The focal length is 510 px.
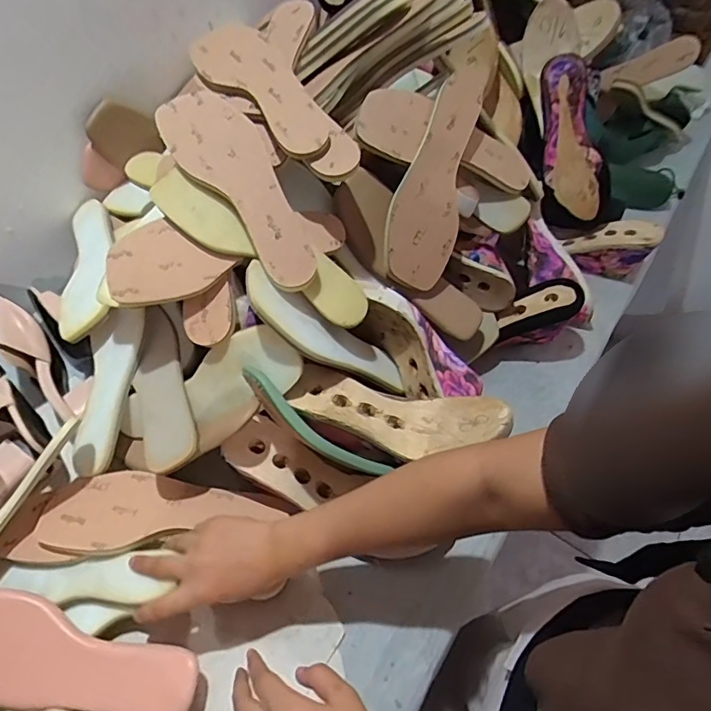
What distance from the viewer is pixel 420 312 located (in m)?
0.59

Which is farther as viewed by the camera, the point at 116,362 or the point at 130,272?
the point at 116,362

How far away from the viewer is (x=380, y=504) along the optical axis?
16.25 inches

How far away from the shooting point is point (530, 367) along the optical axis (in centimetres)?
68.6

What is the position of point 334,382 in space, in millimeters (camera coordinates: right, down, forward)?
(-23, 29, 554)

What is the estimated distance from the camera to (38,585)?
1.612 ft

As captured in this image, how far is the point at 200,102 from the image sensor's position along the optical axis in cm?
53.2

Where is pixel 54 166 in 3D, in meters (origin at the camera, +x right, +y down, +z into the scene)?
(-0.389, -0.244, 0.657)

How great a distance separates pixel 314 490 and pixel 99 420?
0.25m

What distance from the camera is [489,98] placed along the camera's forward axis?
735 mm

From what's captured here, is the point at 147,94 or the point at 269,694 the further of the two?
the point at 147,94

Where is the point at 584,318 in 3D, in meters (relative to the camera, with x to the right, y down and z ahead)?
(0.318, -0.051, 0.704)

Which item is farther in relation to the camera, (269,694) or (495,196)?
(495,196)

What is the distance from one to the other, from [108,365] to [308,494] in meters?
0.27

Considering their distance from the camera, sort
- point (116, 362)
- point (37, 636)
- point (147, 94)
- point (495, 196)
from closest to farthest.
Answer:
point (37, 636) < point (116, 362) < point (495, 196) < point (147, 94)

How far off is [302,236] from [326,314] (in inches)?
3.28

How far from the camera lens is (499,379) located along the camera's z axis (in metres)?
0.67

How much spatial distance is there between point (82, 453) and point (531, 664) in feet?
1.58

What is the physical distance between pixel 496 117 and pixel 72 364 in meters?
0.70

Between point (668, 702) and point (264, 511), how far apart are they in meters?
0.38

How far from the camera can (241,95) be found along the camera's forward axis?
543 millimetres

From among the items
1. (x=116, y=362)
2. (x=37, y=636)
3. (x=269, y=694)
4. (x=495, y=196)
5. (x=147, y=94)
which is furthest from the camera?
(x=147, y=94)

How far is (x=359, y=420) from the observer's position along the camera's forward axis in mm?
525
